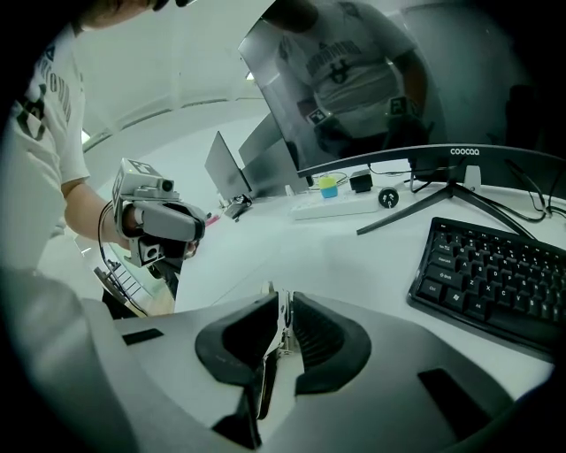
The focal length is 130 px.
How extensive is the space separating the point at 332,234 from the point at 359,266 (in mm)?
94

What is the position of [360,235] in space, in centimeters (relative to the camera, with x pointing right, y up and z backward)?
(12.8, -1.6, -21.0)

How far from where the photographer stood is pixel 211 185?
268.8 centimetres

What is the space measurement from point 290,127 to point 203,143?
341.6 centimetres

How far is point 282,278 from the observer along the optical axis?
20.2 centimetres

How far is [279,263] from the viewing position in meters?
0.24

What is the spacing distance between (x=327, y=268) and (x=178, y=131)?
12.772ft

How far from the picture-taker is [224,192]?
3.528 ft

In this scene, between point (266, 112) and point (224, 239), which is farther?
point (266, 112)

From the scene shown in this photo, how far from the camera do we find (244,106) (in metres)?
2.97

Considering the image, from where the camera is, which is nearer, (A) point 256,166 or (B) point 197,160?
(A) point 256,166

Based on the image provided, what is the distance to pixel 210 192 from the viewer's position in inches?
105.64

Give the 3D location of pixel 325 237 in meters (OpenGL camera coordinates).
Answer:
(0.078, -0.021, -0.248)

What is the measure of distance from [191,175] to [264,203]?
271.1cm

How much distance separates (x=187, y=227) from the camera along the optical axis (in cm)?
12.9

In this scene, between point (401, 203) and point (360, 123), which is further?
point (401, 203)

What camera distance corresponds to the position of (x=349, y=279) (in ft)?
0.50

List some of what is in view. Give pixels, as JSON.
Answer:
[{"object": "metal clip", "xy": [283, 321]}]
